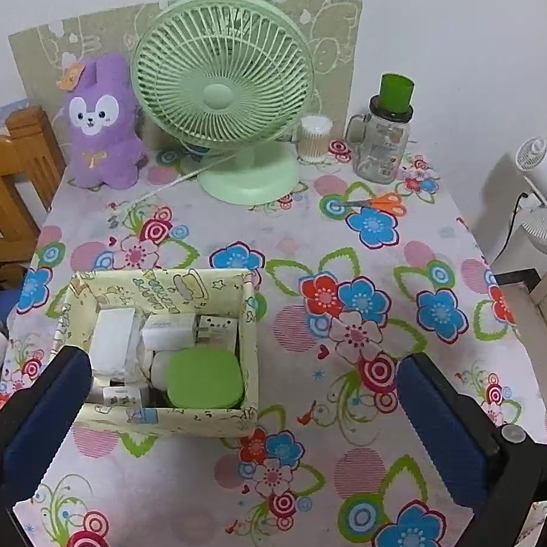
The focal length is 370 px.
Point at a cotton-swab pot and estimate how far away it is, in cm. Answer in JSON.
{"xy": [314, 138], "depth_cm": 60.4}
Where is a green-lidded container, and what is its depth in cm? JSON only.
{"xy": [205, 378], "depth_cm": 33.8}
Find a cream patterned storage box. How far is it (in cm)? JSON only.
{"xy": [178, 417], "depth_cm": 28.0}
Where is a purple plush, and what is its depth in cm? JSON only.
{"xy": [103, 126], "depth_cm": 53.5}
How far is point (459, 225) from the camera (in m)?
0.539
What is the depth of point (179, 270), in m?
0.378
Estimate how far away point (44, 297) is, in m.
0.471
